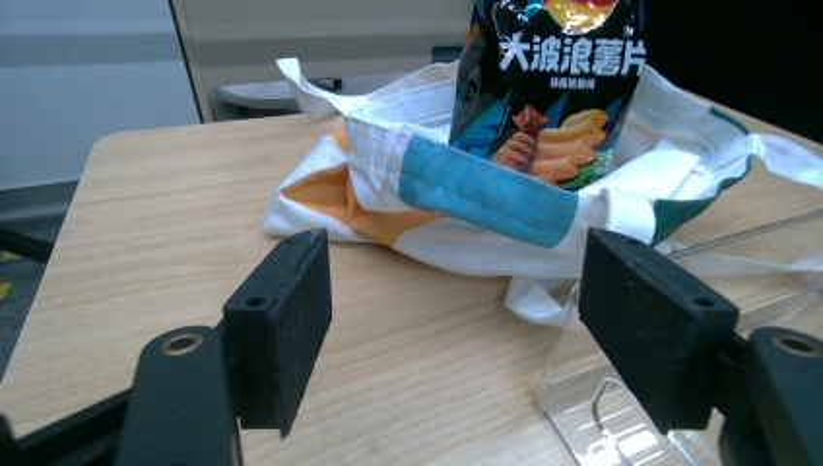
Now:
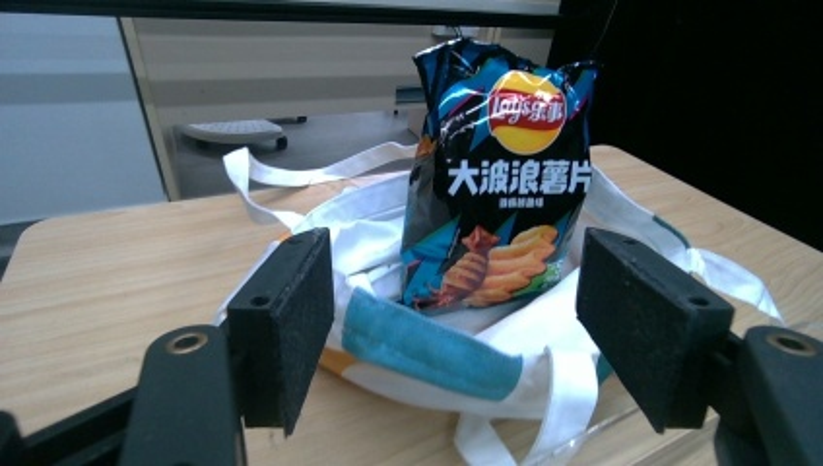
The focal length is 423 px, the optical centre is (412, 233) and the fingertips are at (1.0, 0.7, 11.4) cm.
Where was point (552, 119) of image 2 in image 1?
out of view
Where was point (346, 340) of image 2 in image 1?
[403, 188]
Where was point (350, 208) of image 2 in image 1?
[397, 111]
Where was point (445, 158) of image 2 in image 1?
[496, 32]
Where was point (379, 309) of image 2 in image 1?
[436, 152]
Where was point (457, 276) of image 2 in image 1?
[506, 158]
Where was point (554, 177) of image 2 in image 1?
[606, 57]
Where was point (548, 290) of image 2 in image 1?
[596, 181]
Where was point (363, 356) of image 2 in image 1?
[420, 200]
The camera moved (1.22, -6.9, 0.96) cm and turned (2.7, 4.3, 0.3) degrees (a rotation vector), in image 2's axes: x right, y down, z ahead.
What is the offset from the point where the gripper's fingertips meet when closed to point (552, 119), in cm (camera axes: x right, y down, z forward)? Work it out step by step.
In image 1: out of view, so can't triangulate
Depth by eye: about 28.6 cm
Right of the camera = (x - centre x) * depth / focal length = (552 - 412) * 28.6 / 423 = 9.5 cm
Down from the camera = (y - centre y) * depth / focal length = (119 - 233) * 28.6 / 423 = -7.7 cm
From the fingertips = (right, down, depth) - fingertips = (9.5, -7.7, 28.6) - (1.0, 0.7, 11.4) = (8.5, -8.4, 17.2) cm
Would the fingertips close on that exact spot? no
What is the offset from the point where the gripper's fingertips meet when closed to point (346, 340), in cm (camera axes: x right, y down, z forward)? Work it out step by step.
In image 1: (403, 188)
Lens distortion: small
With the camera's turn undone = (403, 188) rotated by (-2.7, -4.3, -0.3) degrees = (371, 208)
Parallax in y = 208 - 340 = -132 px
Pixels from centre = 208 - 233 = -25 px
Depth = (focal length * move down - pixels from centre * move ahead) / parallax = (423 * (-6.9) - (-25) * 0.96) / (-132) = (-2918.7 - (-24)) / (-132) = -2894.7 / (-132) = 21.9 cm
Right of the camera = (x - centre x) * depth / focal length = (346 - 412) * 21.9 / 423 = -3.4 cm
Down from the camera = (y - centre y) * depth / focal length = (340 - 233) * 21.9 / 423 = 5.5 cm
From the fingertips = (right, down, depth) - fingertips = (-3.4, 5.5, 21.9) - (1.0, 0.7, 11.4) = (-4.4, 4.8, 10.5) cm
Would the fingertips close on that exact spot? no
